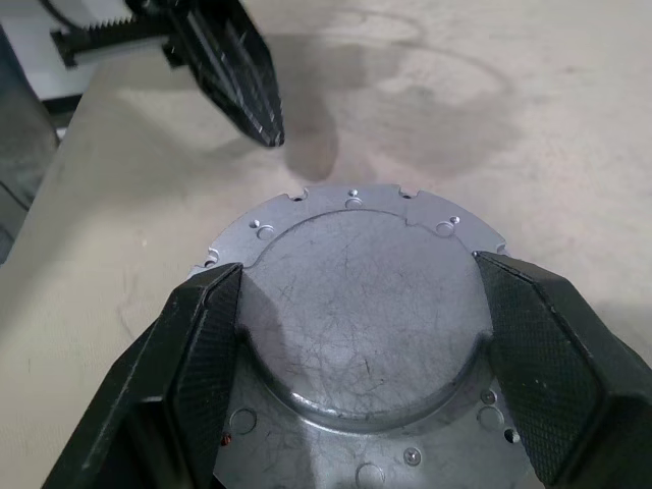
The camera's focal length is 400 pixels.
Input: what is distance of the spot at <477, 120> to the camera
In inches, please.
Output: 7.8in
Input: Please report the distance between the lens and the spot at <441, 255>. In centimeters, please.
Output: 10.3cm
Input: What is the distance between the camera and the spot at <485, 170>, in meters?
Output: 0.175m
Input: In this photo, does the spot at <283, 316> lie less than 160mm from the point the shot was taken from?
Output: Yes
